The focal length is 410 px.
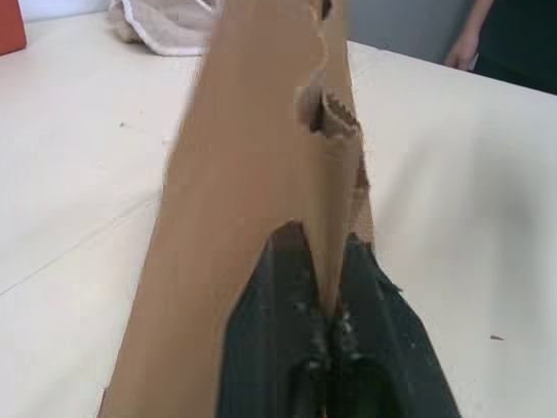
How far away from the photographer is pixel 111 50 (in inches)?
18.85

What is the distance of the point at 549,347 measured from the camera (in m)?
0.22

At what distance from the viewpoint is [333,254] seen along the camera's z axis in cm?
7.3

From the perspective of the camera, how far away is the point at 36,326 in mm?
192

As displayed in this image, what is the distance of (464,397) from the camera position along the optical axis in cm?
19.6

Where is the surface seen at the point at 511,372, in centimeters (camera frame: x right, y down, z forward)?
(12.1, 8.5, 21.0)

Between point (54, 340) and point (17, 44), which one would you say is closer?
point (54, 340)

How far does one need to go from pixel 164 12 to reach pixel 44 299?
17.95 inches

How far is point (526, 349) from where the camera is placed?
22.2cm

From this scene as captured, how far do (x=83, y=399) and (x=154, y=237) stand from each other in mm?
94

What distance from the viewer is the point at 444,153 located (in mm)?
385

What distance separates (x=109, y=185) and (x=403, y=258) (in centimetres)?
20.6

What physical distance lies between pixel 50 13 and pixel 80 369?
535 mm

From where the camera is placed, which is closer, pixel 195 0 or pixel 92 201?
pixel 92 201

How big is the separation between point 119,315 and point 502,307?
0.22 metres

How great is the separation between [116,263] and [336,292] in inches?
7.56

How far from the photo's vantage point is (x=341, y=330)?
62 millimetres

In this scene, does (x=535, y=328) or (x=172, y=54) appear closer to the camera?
(x=535, y=328)

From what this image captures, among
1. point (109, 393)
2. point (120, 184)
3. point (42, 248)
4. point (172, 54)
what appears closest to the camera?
point (109, 393)

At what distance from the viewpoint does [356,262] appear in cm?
7.1

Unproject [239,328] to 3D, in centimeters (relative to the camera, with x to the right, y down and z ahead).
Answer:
(-0.6, 1.9, 6.5)

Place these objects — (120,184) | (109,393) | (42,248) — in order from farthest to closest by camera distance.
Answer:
(120,184) > (42,248) > (109,393)

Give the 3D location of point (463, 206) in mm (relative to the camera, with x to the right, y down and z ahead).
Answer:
(146, -2, 319)
